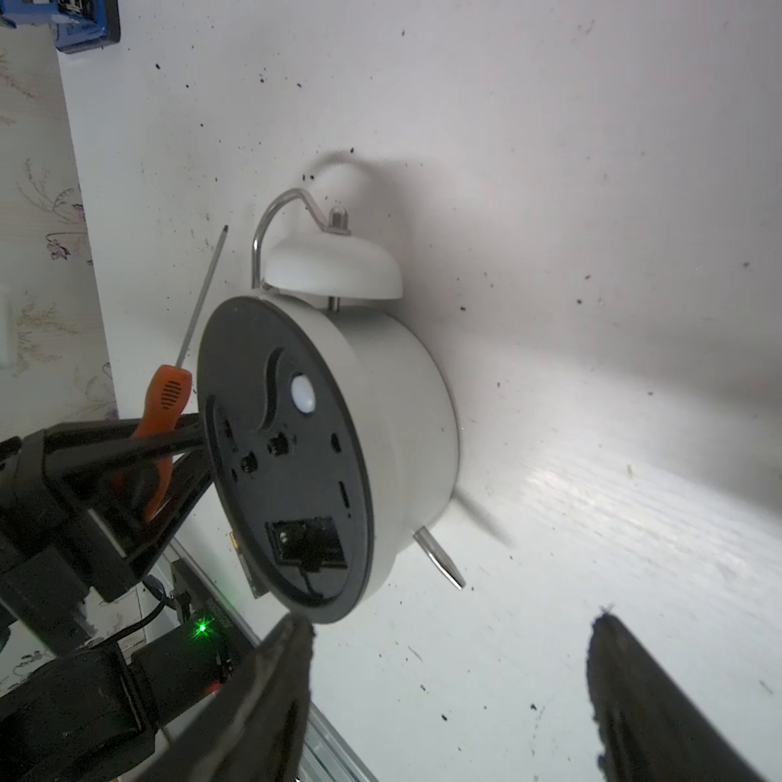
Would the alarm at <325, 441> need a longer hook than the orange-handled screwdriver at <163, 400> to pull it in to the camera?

No.

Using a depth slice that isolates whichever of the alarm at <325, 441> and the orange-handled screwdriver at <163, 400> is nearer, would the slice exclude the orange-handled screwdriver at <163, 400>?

Yes.

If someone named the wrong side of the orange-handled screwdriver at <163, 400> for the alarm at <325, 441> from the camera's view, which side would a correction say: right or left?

Right.

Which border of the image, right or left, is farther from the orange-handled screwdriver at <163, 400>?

Right.

